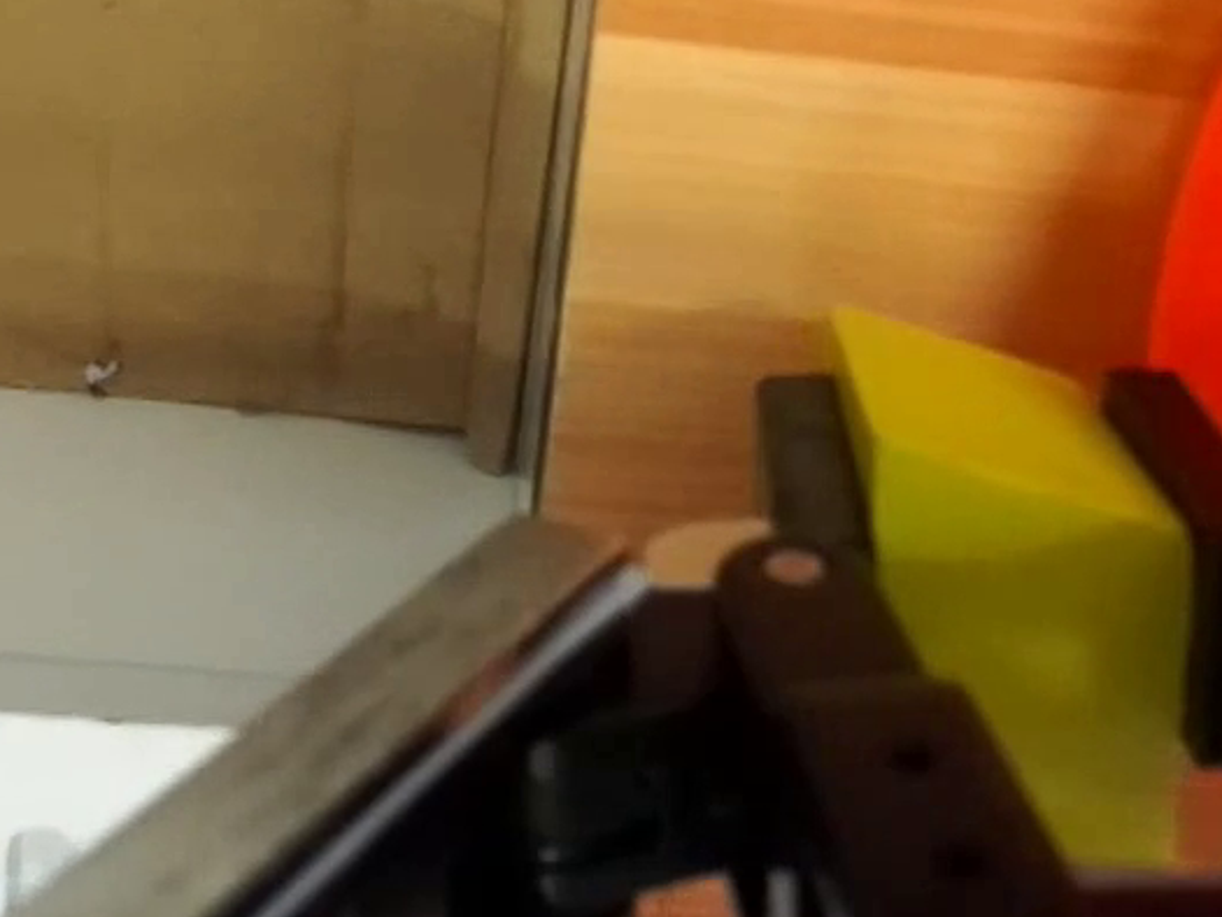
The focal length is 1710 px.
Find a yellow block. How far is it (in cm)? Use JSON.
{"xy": [1032, 585], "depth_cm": 14.7}
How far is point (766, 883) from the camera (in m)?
0.112
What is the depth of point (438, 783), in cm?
10.2
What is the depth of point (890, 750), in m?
0.098
